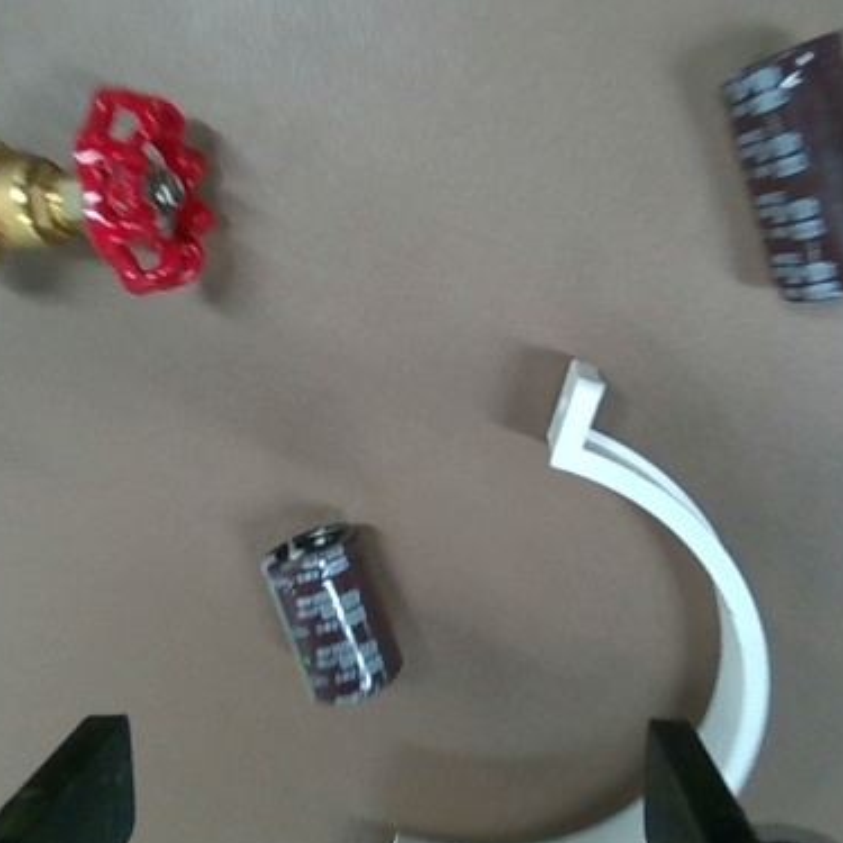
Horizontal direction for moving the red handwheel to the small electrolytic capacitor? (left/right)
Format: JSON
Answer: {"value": "right"}
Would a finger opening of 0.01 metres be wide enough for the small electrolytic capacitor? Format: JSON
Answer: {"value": false}
